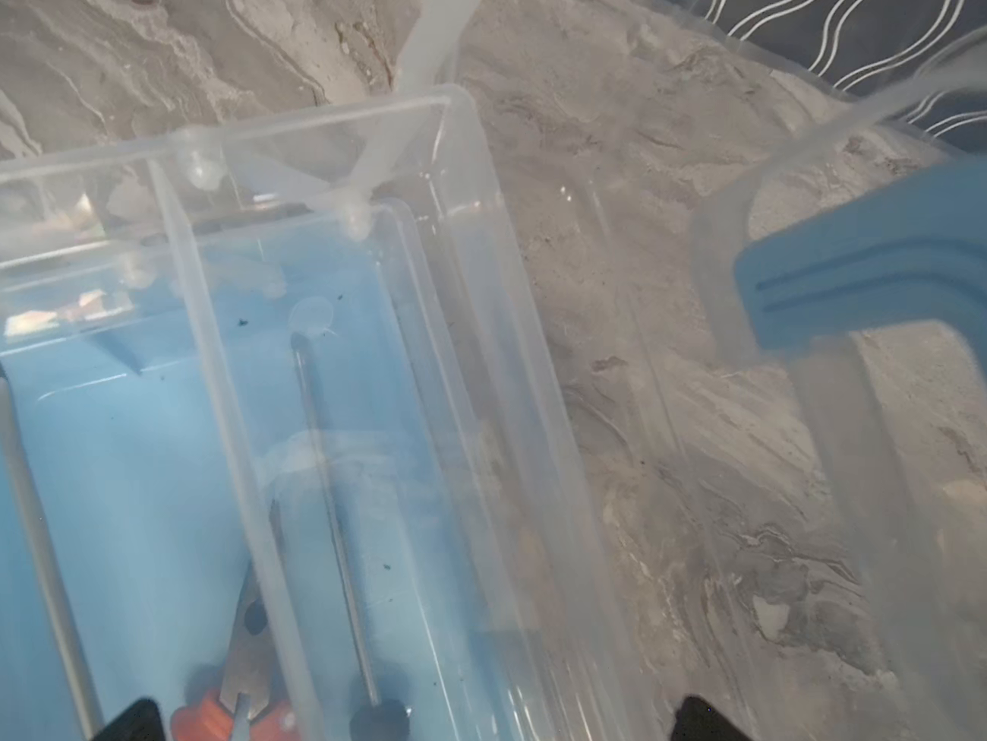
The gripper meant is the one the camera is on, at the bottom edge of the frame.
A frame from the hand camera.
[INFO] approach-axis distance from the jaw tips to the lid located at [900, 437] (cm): 21.8
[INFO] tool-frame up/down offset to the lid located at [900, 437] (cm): 4.7 down
